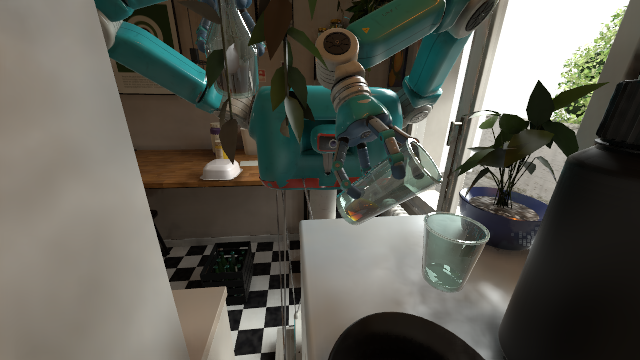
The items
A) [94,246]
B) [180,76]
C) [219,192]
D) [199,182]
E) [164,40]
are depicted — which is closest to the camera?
[94,246]

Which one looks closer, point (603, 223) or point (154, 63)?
point (603, 223)

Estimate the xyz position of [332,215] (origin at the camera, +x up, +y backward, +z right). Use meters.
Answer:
(-0.128, -0.848, 0.045)

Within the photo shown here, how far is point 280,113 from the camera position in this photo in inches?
24.35

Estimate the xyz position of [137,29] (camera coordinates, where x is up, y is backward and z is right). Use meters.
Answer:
(0.321, -0.502, -0.389)

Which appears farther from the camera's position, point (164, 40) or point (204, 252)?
point (204, 252)

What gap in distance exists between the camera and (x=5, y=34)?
0.16m

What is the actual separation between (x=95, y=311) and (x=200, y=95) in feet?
1.66

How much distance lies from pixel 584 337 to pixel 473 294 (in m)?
0.15

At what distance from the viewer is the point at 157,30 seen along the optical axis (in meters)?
1.63

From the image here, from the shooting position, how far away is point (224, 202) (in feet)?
7.07

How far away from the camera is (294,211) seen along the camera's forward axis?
89.41 inches

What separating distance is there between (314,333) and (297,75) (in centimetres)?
27.3

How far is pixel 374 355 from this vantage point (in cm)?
24.5

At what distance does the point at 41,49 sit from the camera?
0.18 m

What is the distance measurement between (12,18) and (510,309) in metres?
0.49

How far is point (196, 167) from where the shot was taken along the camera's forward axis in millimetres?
1503

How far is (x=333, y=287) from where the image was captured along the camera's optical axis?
1.097 ft

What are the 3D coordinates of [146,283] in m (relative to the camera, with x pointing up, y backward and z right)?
(-0.135, -0.306, -0.226)

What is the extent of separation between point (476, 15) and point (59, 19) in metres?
0.57

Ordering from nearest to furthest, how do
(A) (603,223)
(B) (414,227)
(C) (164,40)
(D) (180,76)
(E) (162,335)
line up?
(A) (603,223) < (E) (162,335) < (B) (414,227) < (D) (180,76) < (C) (164,40)

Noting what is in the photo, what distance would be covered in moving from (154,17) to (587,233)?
2266 millimetres

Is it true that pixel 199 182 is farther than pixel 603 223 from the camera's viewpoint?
Yes
